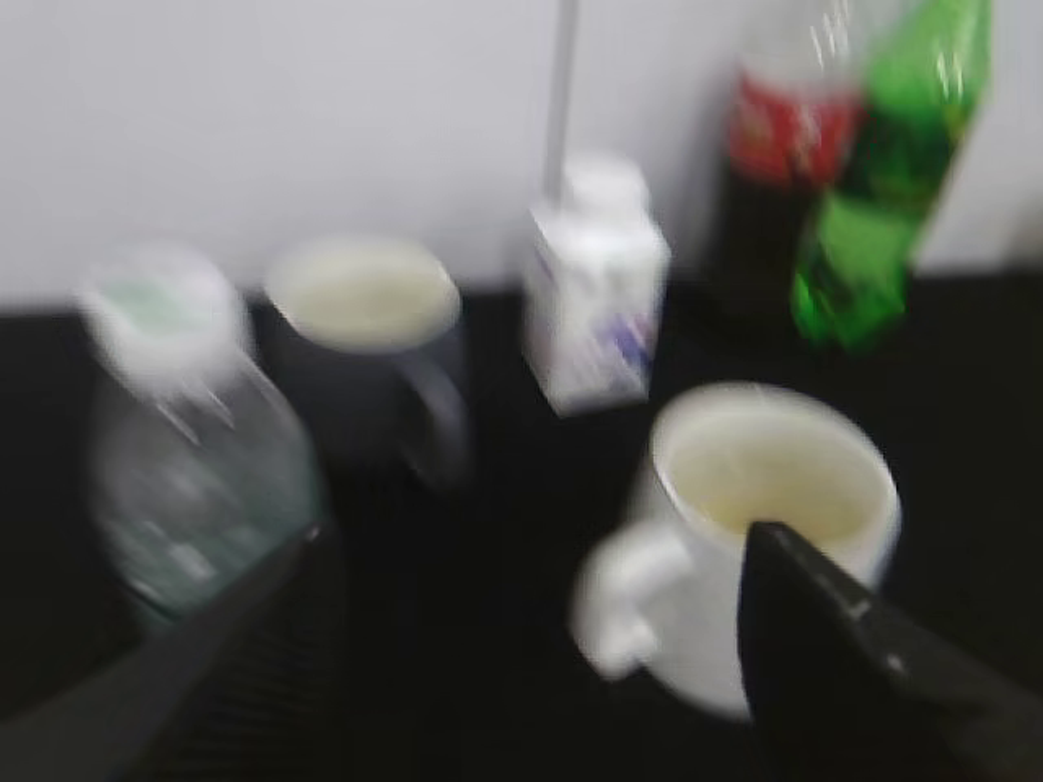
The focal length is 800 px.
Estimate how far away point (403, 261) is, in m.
0.384
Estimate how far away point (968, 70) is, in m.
0.385
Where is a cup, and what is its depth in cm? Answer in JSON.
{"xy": [740, 455], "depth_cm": 30.8}
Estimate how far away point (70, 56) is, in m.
0.390
